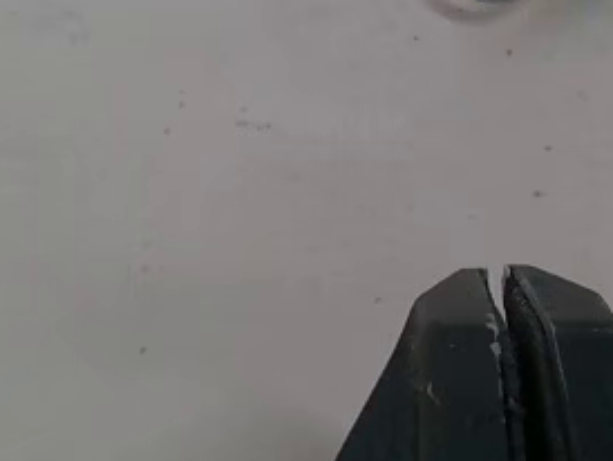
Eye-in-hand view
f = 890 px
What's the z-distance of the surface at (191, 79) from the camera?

About 16.0 cm.

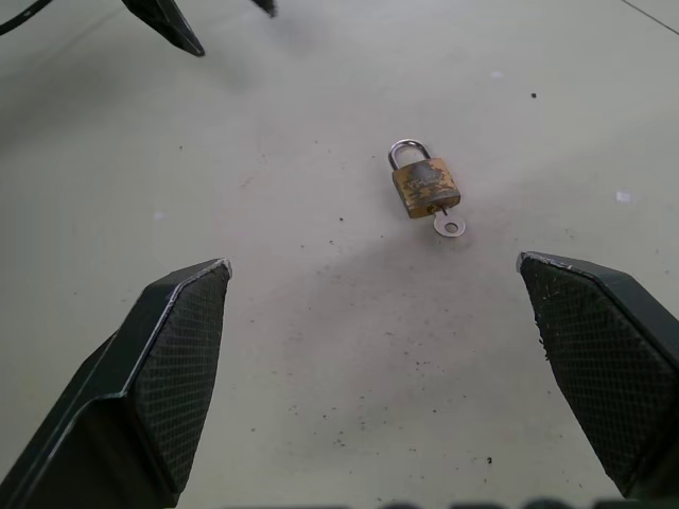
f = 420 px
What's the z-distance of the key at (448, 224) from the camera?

About 18.7 cm.

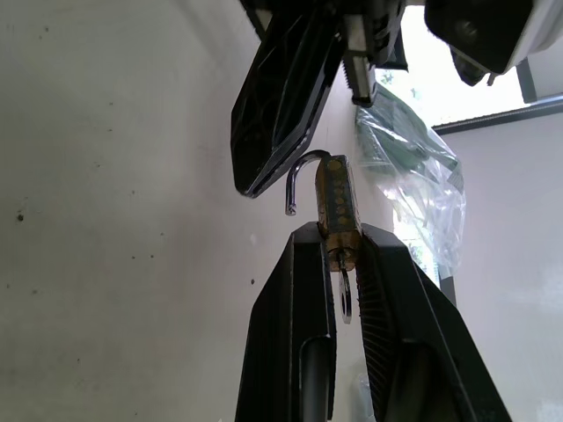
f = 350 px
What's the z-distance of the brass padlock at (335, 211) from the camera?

About 9.3 cm.

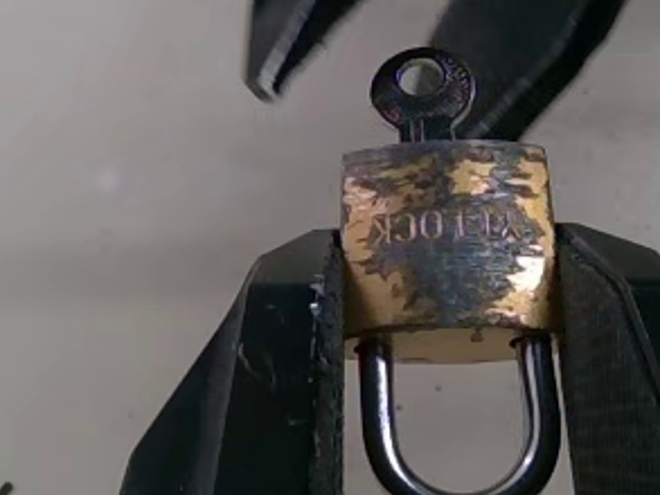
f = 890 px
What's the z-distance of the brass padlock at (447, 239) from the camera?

About 9.2 cm.

